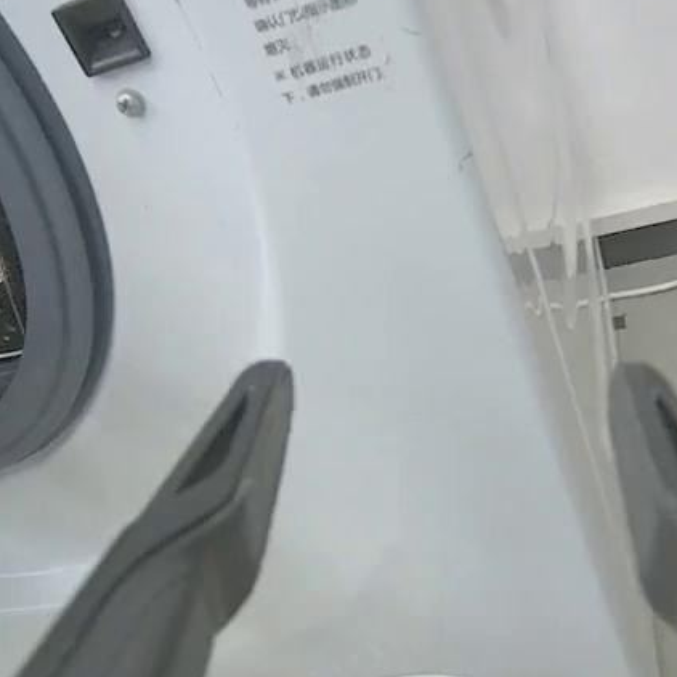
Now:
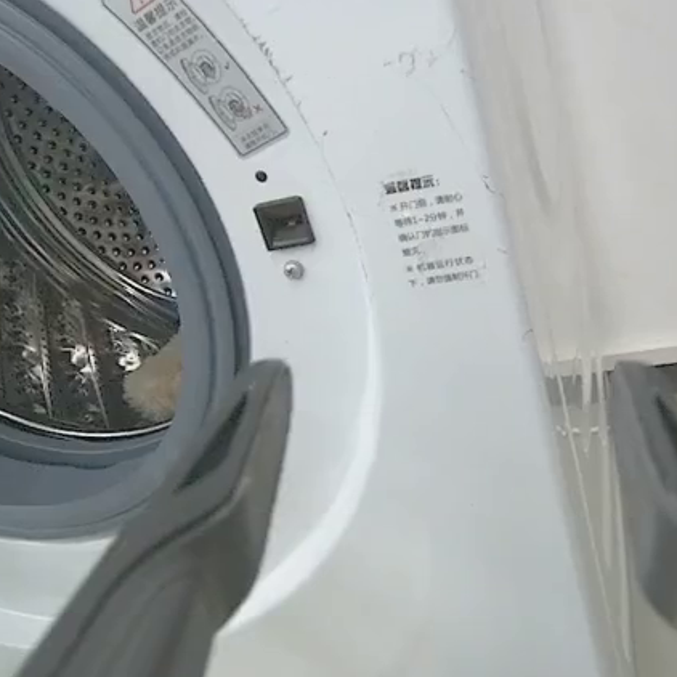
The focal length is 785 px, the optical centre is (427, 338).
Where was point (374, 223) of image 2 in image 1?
[215, 7]
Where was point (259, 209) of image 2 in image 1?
[61, 14]
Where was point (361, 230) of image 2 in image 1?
[199, 20]
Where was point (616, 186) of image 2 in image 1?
[594, 15]
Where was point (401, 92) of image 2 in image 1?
out of view
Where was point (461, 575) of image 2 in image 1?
[418, 492]
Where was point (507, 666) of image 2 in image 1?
[490, 592]
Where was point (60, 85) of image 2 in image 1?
out of view
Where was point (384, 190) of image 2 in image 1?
out of view
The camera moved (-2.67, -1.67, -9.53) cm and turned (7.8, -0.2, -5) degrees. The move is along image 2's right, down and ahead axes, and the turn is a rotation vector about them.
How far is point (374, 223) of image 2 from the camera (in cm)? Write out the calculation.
In image 1: (215, 7)
Lens distortion: small
With the camera's turn undone = (215, 7) rotated by (-7.8, 0.2, 5) degrees = (252, 111)
Disparity in x = 252 - 374 = -122 px
Pixels from centre = 252 - 427 = -175 px
Depth = (focal length * move right - pixels from centre * move ahead) / disparity = (785 * (-2.67) - (-175) * (-9.53)) / (-122) = (-2095.95 - 1667.75) / (-122) = -3763.7 / (-122) = 30.8 cm
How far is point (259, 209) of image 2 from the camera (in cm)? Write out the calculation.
In image 1: (61, 14)
Lens distortion: small
With the camera's turn undone = (61, 14) rotated by (-7.8, 0.2, 5) degrees = (105, 105)
Disparity in x = 105 - 259 = -154 px
Pixels from centre = 105 - 427 = -322 px
Depth = (focal length * move right - pixels from centre * move ahead) / disparity = (785 * (-2.67) - (-322) * (-9.53)) / (-154) = (-2095.95 - 3068.66) / (-154) = -5164.61 / (-154) = 33.5 cm
